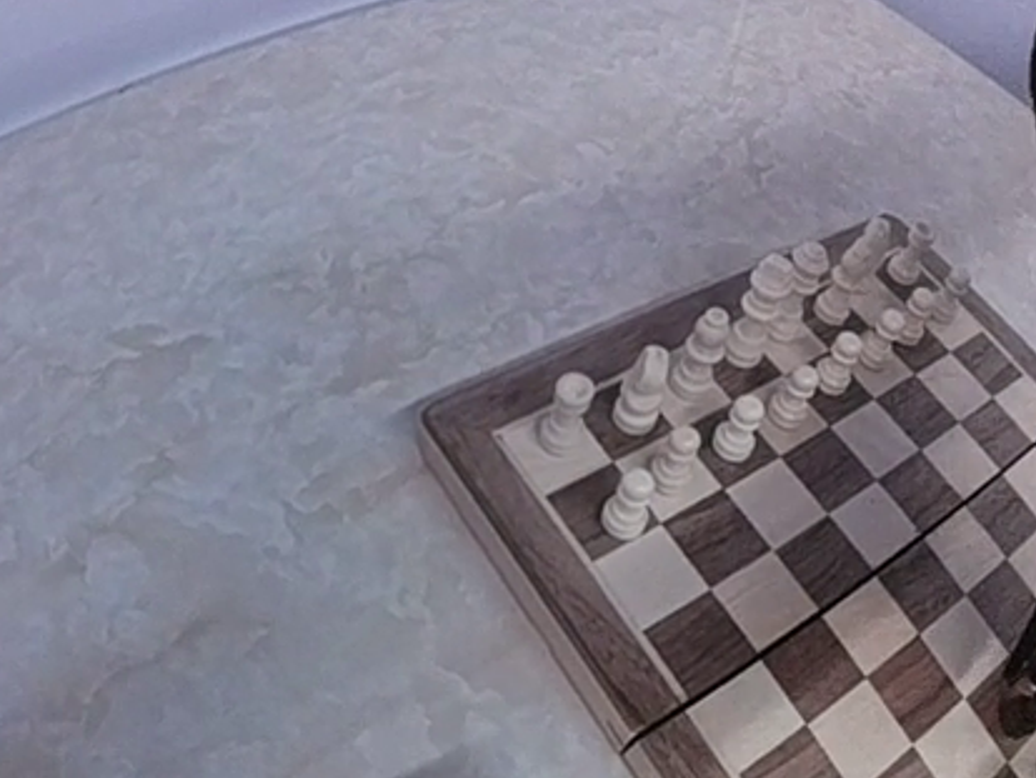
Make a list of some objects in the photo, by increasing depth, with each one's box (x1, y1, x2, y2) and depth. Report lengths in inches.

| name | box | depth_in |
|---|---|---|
| white chess piece | [601, 468, 656, 540] | 11.6 |
| white chess piece | [613, 345, 668, 435] | 11.9 |
| white chess piece | [648, 425, 701, 495] | 12.0 |
| white chess piece | [536, 373, 596, 458] | 12.3 |
| white chess piece | [671, 308, 731, 400] | 12.4 |
| white chess piece | [713, 395, 766, 463] | 12.4 |
| white chess piece | [768, 365, 818, 430] | 12.7 |
| white chess piece | [816, 333, 863, 395] | 13.1 |
| white chess piece | [726, 315, 768, 370] | 13.4 |
| white chess piece | [861, 308, 906, 373] | 13.5 |
| white chess piece | [901, 288, 936, 345] | 13.5 |
| white chess piece | [933, 268, 971, 325] | 14.7 |
| white chess piece | [886, 220, 933, 285] | 14.9 |

